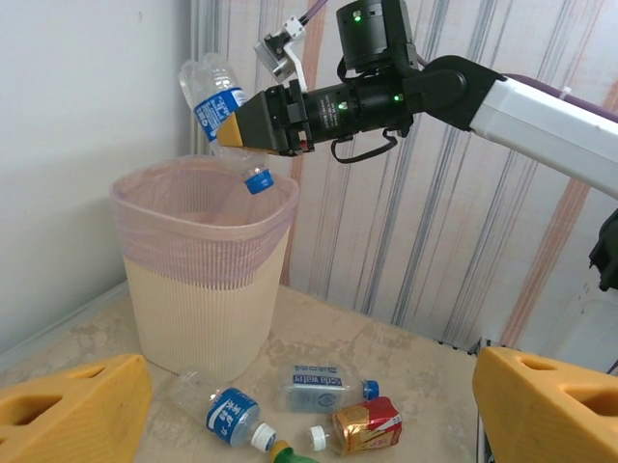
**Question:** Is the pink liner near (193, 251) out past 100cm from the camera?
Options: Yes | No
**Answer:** No

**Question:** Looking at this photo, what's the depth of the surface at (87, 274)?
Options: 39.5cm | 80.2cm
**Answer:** 80.2cm

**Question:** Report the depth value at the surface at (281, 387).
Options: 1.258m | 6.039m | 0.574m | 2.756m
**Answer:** 0.574m

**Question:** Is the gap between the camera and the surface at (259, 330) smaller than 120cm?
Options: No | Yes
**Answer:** Yes

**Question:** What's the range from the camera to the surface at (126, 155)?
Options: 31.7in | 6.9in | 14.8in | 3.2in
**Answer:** 31.7in

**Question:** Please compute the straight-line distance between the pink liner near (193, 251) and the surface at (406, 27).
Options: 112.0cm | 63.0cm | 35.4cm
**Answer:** 35.4cm

